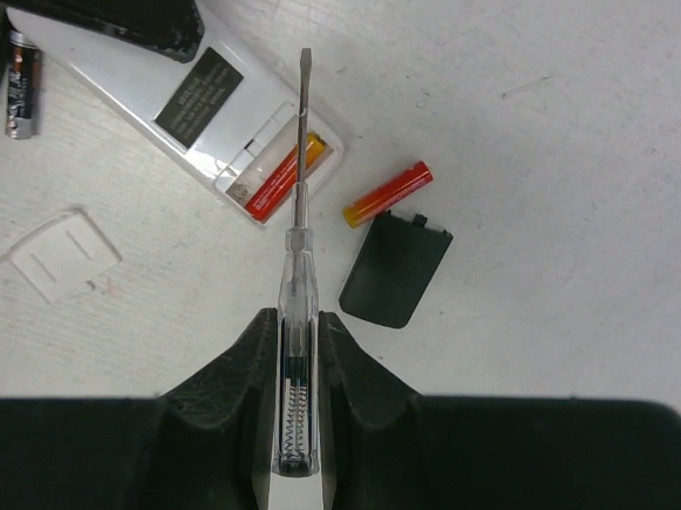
From the screwdriver near 297,433 to the black rectangle near 208,87: what is the 3D move in camera-relative left/right, up/down and forward/back?
[A] 1.4 in to the left, 4.4 in up and 2.3 in forward
[B] 1.4 in to the left, 4.4 in down and 2.3 in forward
[C] 1.4 in to the right, 4.4 in up and 2.3 in forward
[D] 1.4 in to the right, 4.4 in down and 2.3 in forward
Answer: A
At a 1.2 in opening, is the black rectangle narrow enough for the gripper fingers?
[A] No
[B] Yes
Answer: B
